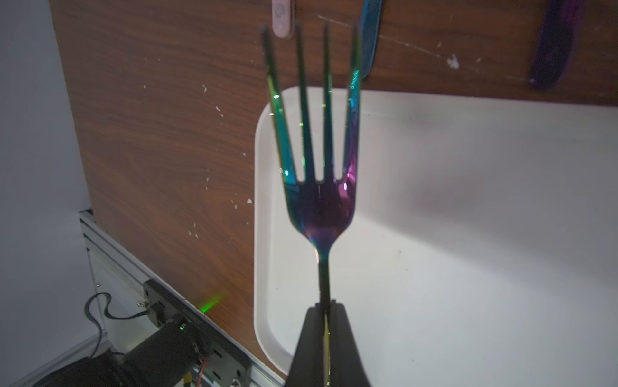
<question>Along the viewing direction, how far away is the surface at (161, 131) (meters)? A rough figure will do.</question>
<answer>0.23 meters</answer>
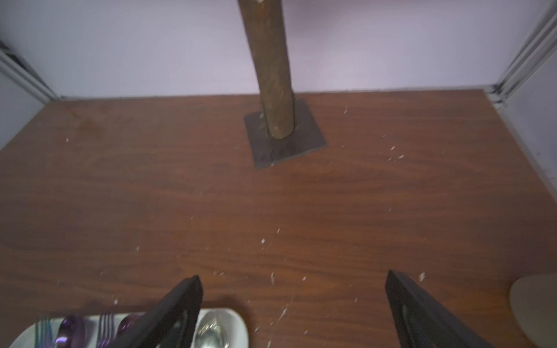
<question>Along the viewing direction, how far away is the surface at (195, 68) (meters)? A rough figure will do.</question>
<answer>0.46 meters</answer>
